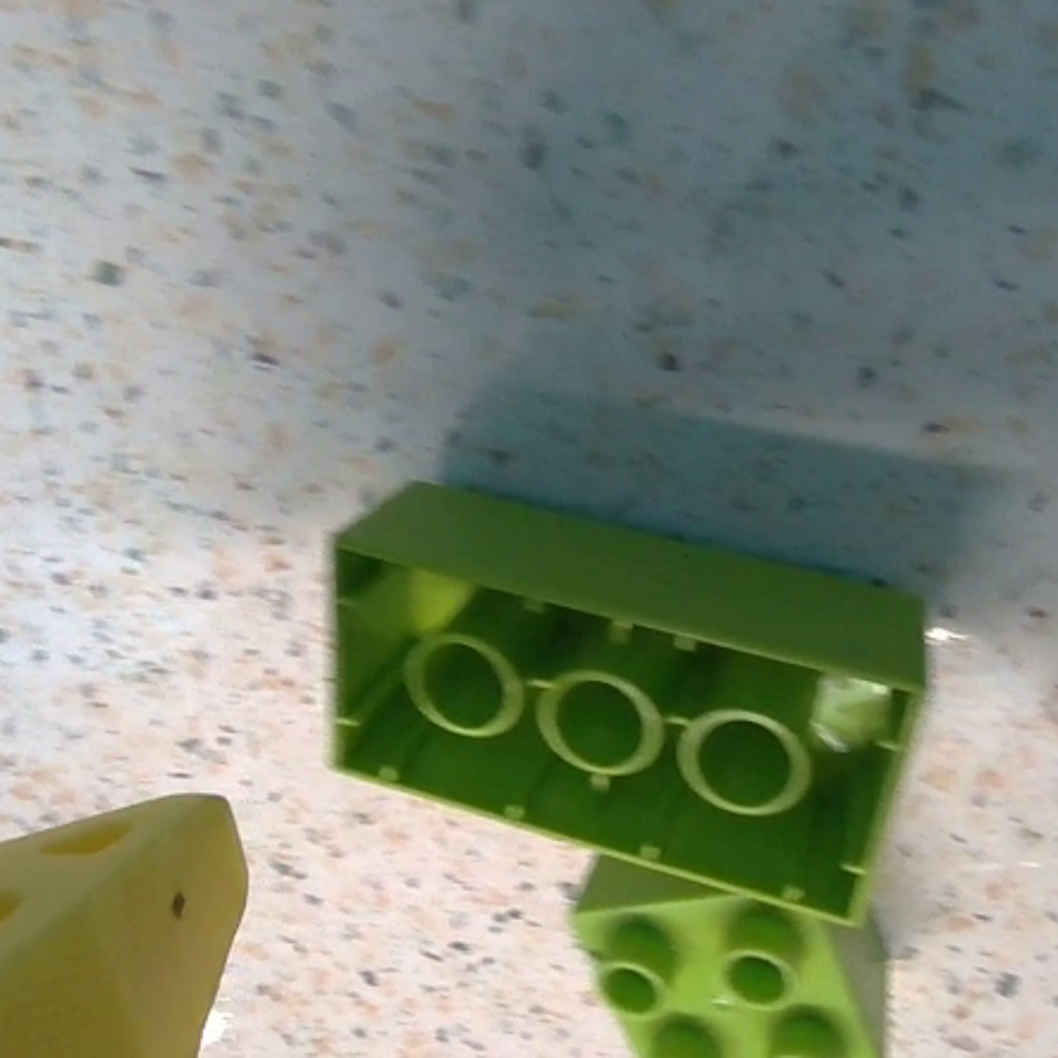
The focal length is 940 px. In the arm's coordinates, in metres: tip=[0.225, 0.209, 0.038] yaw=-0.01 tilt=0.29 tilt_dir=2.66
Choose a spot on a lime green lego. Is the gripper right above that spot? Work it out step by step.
Lime green lego: at (698, 712)
Where the gripper would land: (684, 790)
Gap right in the image ≈ 0.002 m
Gap up in the image ≈ 0.010 m
Image right, in the arm's axes = (cos(yaw), sin(yaw)) = (cos(-0.01), sin(-0.01)) = (1.000, -0.010)
Image up, in the arm's axes = (-sin(yaw), cos(yaw)) = (0.010, 1.000)
Move = gap right × image right + gap up × image up = 0.002 × (1.000, -0.010) + 0.010 × (0.010, 1.000) = (0.002, 0.010) m
Target = tip + move = (0.225, 0.209) + (0.002, 0.010) = (0.227, 0.219) m
Distance to move = √(0.002² + 0.010²) = 0.010 m
Lined up (within 0.02 m)? 0.010 < 0.02, so yes
